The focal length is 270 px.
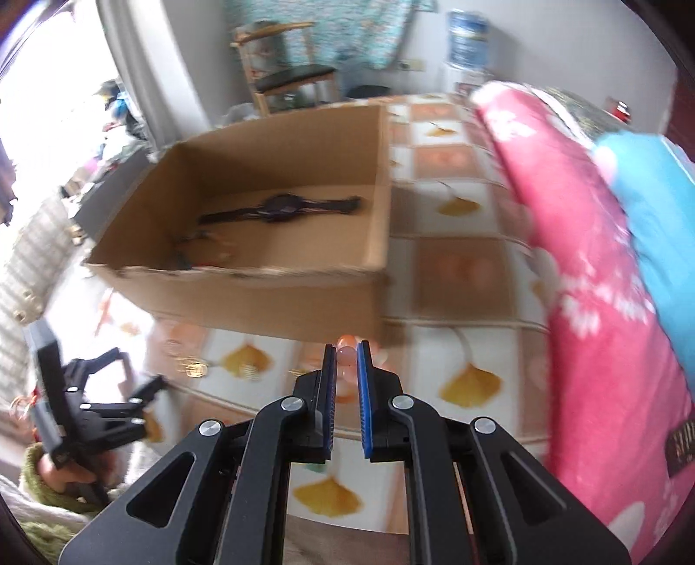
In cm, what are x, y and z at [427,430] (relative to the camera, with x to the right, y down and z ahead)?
(2.2, 3.9, 6.2)

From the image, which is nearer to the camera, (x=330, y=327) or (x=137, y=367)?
(x=330, y=327)

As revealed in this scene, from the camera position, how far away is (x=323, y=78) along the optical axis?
0.993 meters

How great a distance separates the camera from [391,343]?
21.9cm

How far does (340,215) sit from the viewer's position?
306 millimetres

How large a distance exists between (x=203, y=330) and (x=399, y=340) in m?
0.198

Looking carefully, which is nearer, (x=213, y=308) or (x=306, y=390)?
(x=306, y=390)

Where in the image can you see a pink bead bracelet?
(346, 354)

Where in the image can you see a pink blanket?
(585,282)

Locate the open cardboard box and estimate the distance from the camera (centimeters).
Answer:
[269,296], 16.0 centimeters

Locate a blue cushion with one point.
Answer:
(652, 217)

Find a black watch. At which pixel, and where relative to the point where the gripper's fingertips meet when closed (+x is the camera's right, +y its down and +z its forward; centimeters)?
(280, 208), offset (-7.8, -13.1, 17.8)

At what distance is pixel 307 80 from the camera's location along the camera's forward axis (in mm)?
981

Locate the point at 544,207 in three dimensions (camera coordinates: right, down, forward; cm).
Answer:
(27.1, -10.8, 27.4)

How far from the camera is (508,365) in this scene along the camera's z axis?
0.185 meters

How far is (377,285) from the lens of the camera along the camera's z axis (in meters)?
0.135

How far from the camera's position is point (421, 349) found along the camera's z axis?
0.695ft

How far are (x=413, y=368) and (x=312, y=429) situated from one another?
0.500ft

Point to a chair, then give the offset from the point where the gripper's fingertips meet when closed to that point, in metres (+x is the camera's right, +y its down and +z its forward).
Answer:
(286,74), offset (-0.306, -1.158, 0.927)

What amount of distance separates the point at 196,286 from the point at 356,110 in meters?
0.236

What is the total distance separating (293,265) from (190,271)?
0.448 feet

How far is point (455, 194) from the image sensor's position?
11.67 inches

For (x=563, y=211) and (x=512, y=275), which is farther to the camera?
(x=563, y=211)
